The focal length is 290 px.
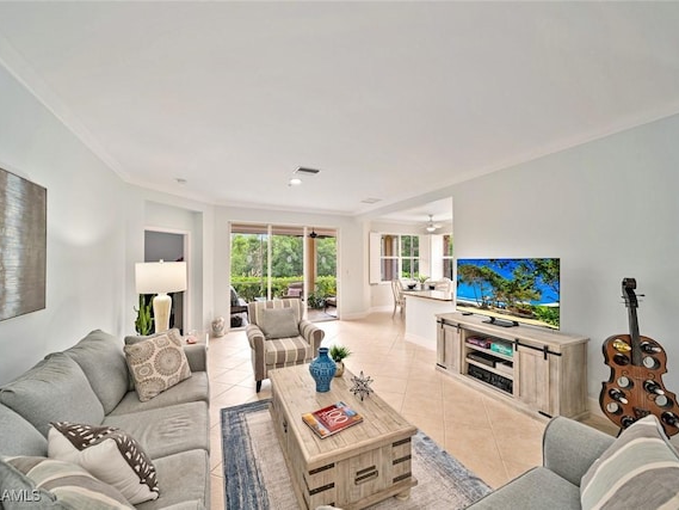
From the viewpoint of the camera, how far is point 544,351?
2.57m

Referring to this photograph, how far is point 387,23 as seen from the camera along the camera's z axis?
1.38 m

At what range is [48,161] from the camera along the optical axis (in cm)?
197

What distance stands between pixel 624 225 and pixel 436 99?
1964mm

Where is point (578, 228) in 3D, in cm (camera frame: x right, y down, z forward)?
(227, -25, 274)

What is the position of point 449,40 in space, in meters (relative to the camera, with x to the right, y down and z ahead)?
(0.57, -1.10, 1.48)

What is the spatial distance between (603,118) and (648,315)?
163 centimetres

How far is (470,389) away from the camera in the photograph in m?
3.19

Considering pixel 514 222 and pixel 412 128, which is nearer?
pixel 412 128

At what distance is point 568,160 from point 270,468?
3.70 m

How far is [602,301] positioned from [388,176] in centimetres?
262

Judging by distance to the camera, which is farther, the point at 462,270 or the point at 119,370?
the point at 462,270

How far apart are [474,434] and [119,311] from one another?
4.02 m

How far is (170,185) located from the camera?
4.32 metres

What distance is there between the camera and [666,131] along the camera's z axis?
222cm

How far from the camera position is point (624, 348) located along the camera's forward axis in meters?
2.14

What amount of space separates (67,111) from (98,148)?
738 mm

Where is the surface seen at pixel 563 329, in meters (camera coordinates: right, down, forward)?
(2.18, 0.72, 2.80)

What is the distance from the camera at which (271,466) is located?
2.01m

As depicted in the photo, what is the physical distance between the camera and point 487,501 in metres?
1.19

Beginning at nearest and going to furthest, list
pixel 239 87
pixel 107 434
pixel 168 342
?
pixel 107 434, pixel 239 87, pixel 168 342

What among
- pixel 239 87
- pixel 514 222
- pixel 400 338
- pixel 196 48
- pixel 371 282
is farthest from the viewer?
pixel 371 282

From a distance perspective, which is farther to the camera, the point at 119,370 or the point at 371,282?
the point at 371,282
